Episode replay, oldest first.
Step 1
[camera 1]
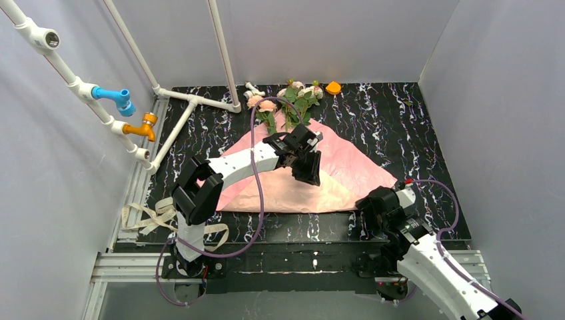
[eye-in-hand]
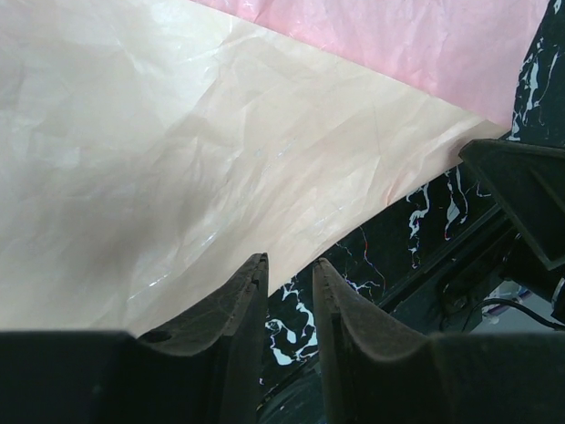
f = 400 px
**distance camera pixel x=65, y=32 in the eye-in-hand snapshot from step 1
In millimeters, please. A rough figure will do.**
It's roughly 142 millimeters from the lens.

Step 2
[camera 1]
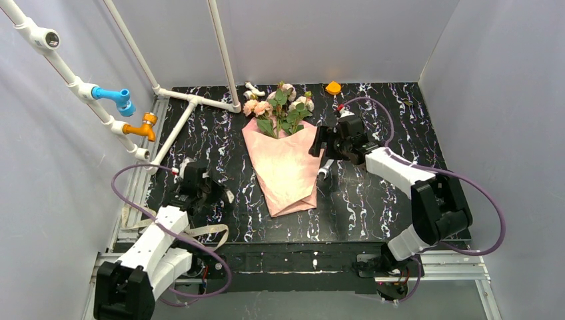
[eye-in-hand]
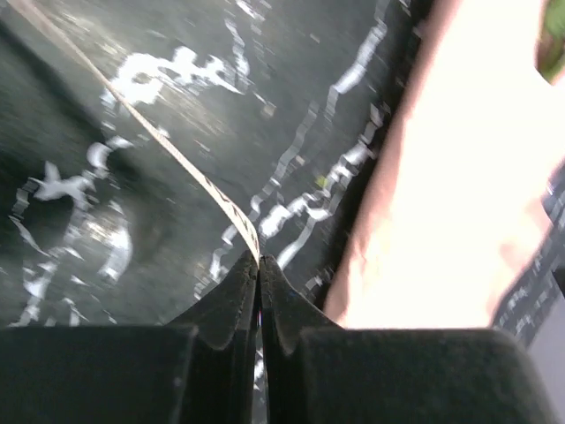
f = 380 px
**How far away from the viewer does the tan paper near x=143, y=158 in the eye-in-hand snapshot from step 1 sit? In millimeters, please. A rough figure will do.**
Depth: 165 millimeters.

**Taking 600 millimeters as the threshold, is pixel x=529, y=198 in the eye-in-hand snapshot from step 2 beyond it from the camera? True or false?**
False

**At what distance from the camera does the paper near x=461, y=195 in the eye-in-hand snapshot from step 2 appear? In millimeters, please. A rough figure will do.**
Close to 287 millimeters.

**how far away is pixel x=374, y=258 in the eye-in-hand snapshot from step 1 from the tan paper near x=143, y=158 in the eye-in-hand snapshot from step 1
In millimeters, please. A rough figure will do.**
Roughly 190 millimeters in a straight line.

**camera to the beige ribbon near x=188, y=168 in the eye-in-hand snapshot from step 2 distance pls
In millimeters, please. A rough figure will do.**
About 176 millimeters from the camera.

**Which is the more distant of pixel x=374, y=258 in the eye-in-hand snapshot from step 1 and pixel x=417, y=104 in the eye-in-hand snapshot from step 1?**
Pixel x=374, y=258 in the eye-in-hand snapshot from step 1 is farther.

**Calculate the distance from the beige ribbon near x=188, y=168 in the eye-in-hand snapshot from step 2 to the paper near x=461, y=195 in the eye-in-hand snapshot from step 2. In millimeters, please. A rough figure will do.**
About 208 millimeters.

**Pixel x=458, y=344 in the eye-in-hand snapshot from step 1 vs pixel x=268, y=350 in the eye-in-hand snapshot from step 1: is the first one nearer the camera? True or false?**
True

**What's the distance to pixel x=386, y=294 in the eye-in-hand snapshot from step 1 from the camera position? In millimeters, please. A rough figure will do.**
Roughly 321 millimeters from the viewpoint.

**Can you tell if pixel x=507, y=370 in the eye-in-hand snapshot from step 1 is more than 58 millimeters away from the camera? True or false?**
False

